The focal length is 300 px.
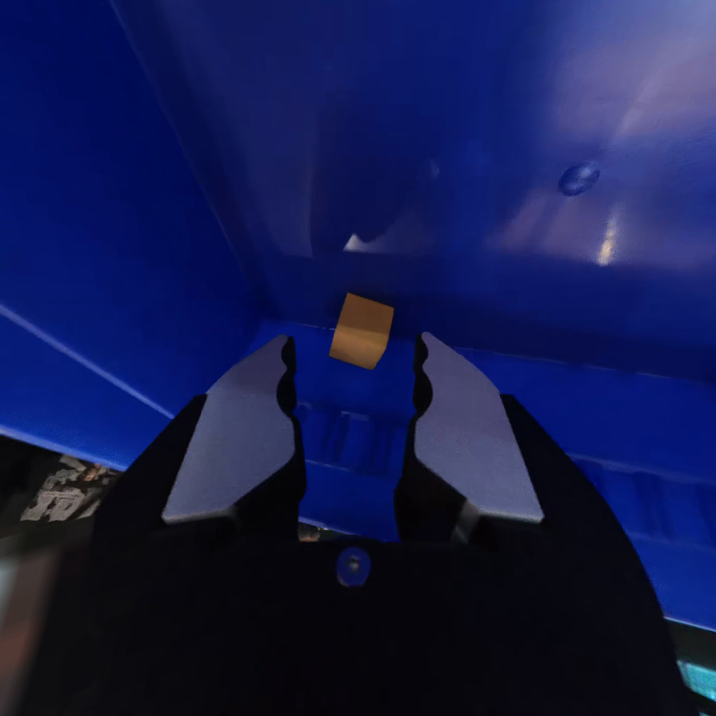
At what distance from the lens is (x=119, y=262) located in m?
0.098

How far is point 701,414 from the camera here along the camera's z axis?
0.140 m

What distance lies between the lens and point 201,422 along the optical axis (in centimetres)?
8.1

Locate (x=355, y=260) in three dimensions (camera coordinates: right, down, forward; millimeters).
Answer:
(-1, -44, 134)

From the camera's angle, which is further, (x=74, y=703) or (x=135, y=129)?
(x=135, y=129)

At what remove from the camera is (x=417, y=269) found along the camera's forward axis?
0.426 feet

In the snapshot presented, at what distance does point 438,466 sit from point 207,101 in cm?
12.6

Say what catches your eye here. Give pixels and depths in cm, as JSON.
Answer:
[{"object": "blue bin", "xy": [116, 232], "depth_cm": 9.5}]

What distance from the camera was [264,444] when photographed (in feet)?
0.246

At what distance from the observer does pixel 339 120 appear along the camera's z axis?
90 mm

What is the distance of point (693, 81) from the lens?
0.223ft

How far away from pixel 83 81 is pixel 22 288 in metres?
0.057

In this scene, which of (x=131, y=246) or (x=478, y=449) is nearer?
(x=478, y=449)

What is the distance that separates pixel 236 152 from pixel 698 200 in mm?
144

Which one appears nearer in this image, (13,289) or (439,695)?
(439,695)

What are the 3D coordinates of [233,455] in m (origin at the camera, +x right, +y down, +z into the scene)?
(-0.030, 0.023, 0.072)

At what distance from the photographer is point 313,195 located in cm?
11.2

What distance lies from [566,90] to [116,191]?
127mm
